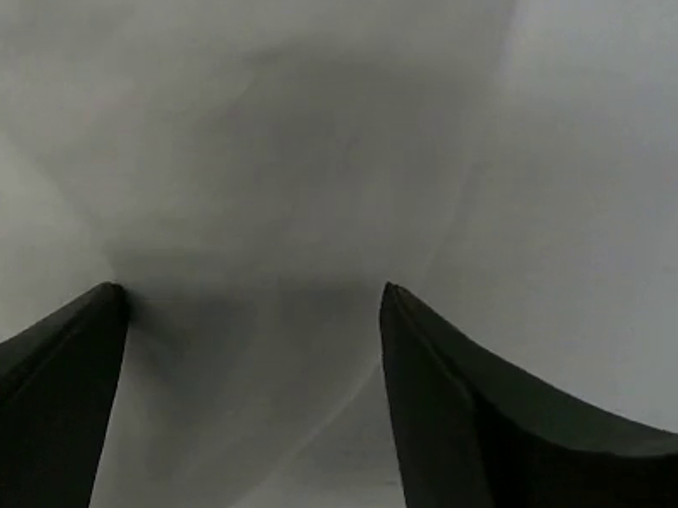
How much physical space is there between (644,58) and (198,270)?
138 millimetres

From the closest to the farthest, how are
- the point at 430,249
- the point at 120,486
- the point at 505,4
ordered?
the point at 505,4 < the point at 430,249 < the point at 120,486

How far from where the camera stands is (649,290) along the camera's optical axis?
0.206m

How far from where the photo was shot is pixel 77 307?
0.123 m

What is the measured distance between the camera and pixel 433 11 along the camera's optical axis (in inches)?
7.04

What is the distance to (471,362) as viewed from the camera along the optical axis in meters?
0.103

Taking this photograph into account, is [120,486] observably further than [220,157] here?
Yes

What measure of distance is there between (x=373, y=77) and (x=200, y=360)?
100 mm

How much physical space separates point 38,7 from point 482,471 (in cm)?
16.2

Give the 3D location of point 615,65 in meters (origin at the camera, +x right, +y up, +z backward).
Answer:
(0.075, 0.051, -0.185)

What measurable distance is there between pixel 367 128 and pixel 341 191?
0.76 inches

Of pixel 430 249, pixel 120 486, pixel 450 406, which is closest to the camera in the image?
pixel 450 406

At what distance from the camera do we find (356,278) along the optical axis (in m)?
0.201

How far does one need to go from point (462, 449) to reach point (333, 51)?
0.402 ft

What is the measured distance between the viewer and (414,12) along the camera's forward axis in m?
0.179

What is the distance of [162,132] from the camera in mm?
185

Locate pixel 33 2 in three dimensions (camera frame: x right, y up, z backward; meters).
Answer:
(-0.083, 0.068, -0.171)

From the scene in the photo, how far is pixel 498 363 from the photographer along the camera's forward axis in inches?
4.07

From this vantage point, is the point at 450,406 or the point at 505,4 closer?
the point at 450,406

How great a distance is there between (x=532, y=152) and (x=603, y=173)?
21 mm

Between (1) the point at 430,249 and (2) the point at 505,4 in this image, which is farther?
(1) the point at 430,249

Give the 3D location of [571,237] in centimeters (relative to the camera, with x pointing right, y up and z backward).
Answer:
(6.7, 0.5, -20.0)

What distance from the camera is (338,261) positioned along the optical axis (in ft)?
0.653
